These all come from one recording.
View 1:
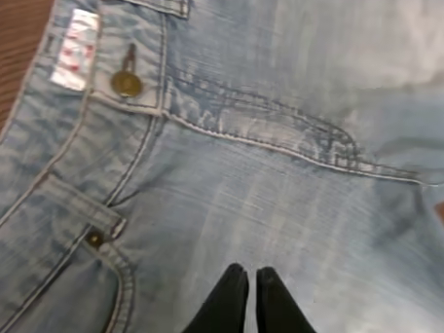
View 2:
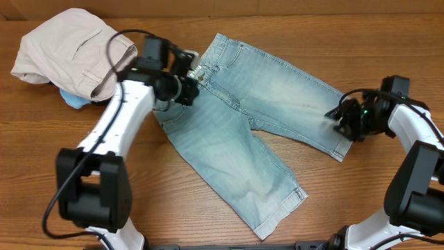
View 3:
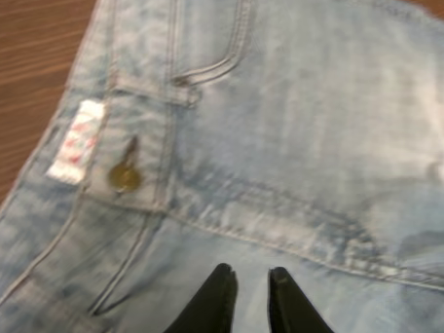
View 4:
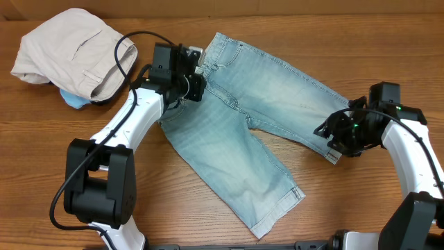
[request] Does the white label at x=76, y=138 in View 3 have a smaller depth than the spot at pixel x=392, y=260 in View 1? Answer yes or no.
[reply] Yes.
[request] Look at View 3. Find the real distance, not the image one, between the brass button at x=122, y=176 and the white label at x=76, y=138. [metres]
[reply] ~0.036 m.
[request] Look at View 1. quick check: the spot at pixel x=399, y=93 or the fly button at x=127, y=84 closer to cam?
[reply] The fly button at x=127, y=84.
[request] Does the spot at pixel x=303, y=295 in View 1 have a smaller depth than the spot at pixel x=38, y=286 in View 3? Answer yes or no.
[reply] No.
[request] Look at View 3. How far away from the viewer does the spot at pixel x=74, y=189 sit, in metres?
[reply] ~0.190 m.
